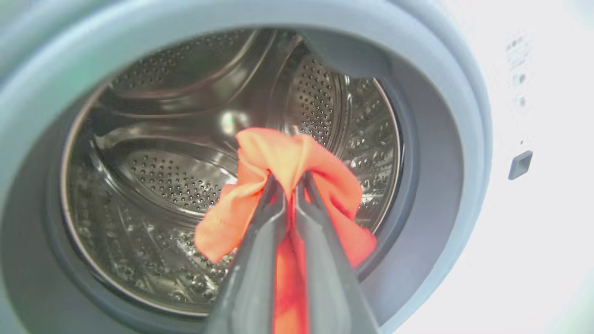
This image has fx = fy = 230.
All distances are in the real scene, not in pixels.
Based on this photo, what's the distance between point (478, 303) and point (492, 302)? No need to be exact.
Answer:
15 mm
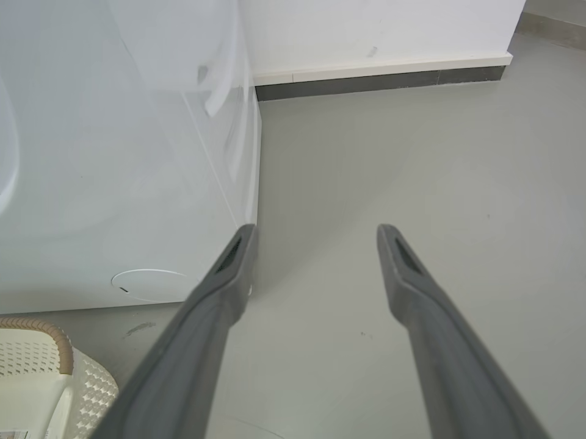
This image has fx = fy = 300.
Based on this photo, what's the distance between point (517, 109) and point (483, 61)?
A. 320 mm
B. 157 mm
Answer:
B.
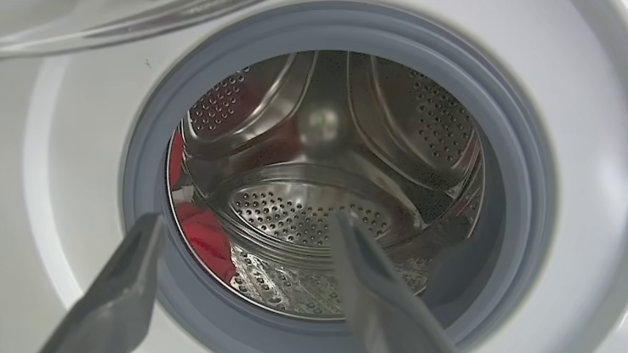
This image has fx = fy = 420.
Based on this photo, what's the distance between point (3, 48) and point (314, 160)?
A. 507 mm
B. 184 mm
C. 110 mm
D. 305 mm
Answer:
A.
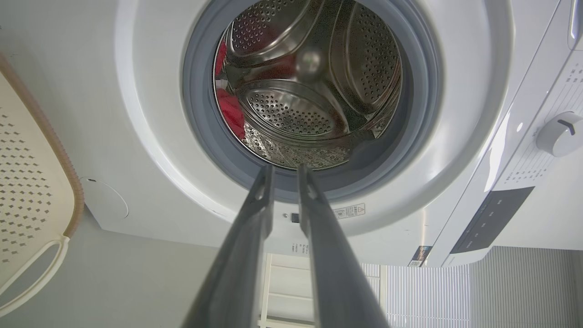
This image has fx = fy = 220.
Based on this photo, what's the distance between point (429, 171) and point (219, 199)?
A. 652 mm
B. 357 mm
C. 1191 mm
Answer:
B.
